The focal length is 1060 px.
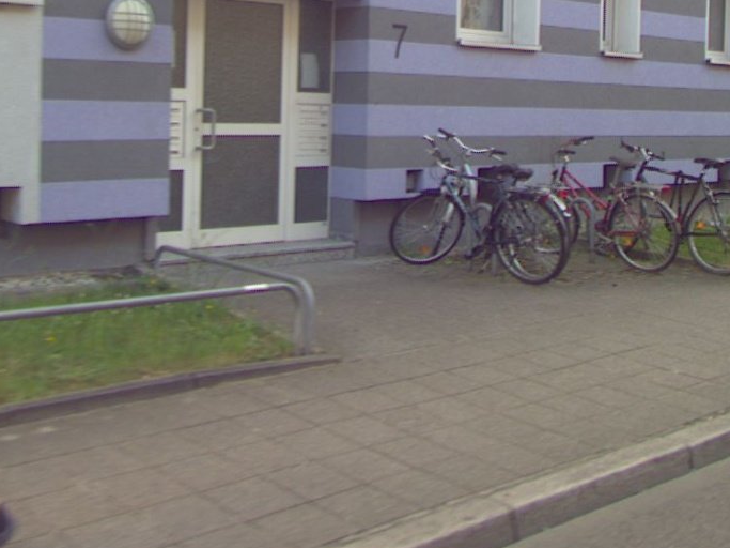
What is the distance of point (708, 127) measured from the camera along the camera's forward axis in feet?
43.6

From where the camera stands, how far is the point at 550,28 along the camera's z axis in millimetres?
10973

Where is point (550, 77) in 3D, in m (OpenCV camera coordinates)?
(1.92, -1.95, 11.07)

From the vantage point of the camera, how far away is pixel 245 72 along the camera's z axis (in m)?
8.90

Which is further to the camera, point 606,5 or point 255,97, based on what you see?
point 606,5

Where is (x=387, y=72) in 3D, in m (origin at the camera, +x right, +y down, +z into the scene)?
(0.20, -1.73, 9.44)

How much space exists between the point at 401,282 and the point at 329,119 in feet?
6.76

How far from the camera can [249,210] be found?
9080 mm

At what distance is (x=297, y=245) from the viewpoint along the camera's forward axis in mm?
9163

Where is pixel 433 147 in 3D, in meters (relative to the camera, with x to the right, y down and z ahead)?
(0.58, -1.04, 9.14)

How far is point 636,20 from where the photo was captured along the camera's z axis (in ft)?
40.2

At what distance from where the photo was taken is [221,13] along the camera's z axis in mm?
8678

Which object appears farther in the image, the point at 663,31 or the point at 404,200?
the point at 663,31

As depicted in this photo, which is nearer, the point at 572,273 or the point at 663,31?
the point at 572,273

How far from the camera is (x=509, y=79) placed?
418 inches

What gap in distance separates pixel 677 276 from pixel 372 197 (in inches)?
105

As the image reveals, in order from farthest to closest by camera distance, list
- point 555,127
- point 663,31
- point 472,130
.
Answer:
1. point 663,31
2. point 555,127
3. point 472,130

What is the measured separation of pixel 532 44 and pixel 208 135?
12.5 ft

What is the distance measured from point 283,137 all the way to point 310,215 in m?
0.80

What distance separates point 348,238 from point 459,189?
45.0 inches

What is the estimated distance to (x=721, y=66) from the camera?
1342cm

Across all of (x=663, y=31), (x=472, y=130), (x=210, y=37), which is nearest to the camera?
(x=210, y=37)

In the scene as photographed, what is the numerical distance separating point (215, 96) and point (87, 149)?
1.59 m
